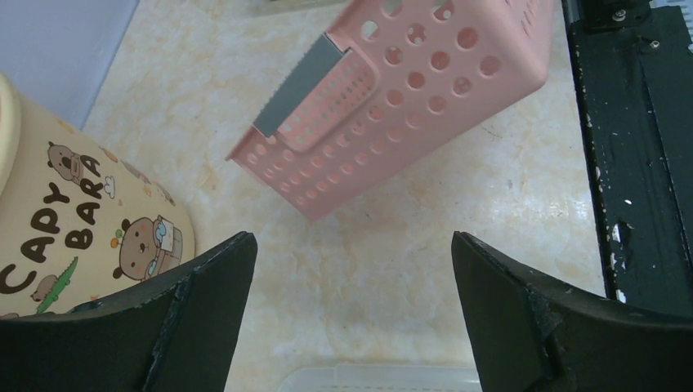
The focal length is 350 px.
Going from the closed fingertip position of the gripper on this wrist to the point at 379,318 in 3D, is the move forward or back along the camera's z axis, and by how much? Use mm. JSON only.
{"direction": "forward", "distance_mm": 208}

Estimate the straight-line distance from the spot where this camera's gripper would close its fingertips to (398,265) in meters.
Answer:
0.24

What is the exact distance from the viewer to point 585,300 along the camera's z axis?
0.08m

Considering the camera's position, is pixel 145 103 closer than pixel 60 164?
No

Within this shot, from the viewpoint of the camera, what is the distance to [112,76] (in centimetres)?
59.1

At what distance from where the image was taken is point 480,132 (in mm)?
411

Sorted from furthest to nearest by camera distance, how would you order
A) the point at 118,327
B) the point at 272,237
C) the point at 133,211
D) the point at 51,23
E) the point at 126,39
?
the point at 126,39, the point at 51,23, the point at 272,237, the point at 133,211, the point at 118,327

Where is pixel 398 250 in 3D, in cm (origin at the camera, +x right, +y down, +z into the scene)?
(4.9, 5.8, 38.0)

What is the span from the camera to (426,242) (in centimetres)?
37.7

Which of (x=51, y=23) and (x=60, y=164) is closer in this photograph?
(x=60, y=164)

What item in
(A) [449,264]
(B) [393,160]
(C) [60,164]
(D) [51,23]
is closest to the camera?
(B) [393,160]

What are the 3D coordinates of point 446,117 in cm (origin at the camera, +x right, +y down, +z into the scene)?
(4.7, -3.9, 17.6)

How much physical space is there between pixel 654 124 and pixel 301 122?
38.6 cm

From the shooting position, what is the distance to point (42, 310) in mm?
257

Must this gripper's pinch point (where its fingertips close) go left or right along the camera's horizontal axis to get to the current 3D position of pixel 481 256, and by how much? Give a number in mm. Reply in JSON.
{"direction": "right", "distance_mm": 42}

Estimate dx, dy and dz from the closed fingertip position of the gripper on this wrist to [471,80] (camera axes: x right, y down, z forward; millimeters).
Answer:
(53, -71, 8)

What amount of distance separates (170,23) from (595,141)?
0.67 meters

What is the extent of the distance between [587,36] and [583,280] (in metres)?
0.30

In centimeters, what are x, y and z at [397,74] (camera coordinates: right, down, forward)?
(2.2, -5.8, 16.8)

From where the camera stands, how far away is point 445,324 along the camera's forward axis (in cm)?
34.3

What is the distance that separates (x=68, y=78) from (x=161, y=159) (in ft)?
0.77

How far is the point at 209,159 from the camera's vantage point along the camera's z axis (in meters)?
0.48

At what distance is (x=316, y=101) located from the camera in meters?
0.19

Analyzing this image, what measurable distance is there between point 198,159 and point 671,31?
59.9 cm

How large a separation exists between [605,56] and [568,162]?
0.484ft

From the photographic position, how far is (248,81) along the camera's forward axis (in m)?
0.52

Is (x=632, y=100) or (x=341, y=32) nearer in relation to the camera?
(x=341, y=32)
